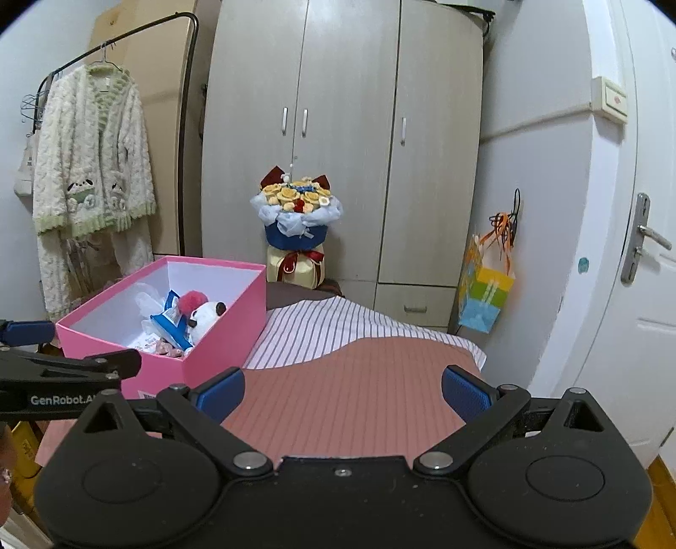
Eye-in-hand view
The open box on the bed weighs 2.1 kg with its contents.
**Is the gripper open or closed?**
The gripper is open.

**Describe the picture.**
A gripper with two jaws faces a bedroom with a bed, an open box of soft items, a bouquet, a wardrobe and clothes on a rack.

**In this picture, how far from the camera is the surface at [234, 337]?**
39.1 cm.

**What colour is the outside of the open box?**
Pink.

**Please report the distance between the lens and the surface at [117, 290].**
38.6 cm.

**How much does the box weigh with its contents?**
2.1 kg.

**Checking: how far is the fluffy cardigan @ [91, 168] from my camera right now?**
77.0 cm.

